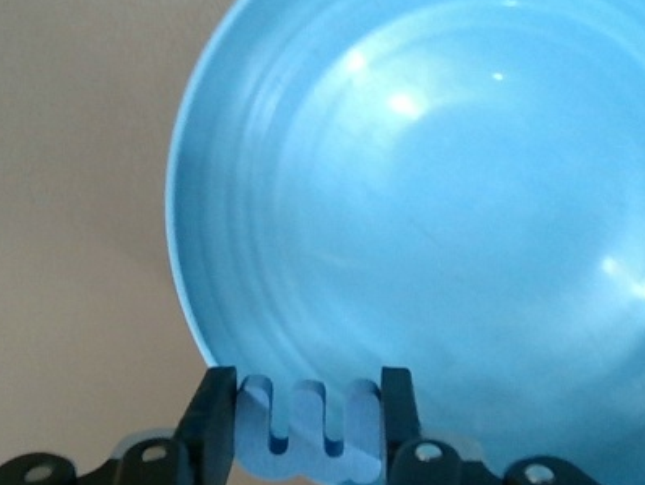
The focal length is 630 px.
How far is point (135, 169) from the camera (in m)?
0.227
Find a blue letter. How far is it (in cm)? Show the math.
Pixel: (308, 424)
Endpoints: (308, 478), (313, 380)
Span in the image = √((313 - 308)² + (478 - 380)²) = 98 px
True span ≈ 2.1 cm
Depth = focal length · true span / span in the image = 630 · 2.1 / 98 = 13.5 cm
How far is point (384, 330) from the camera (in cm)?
21.2
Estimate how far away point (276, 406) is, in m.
0.191
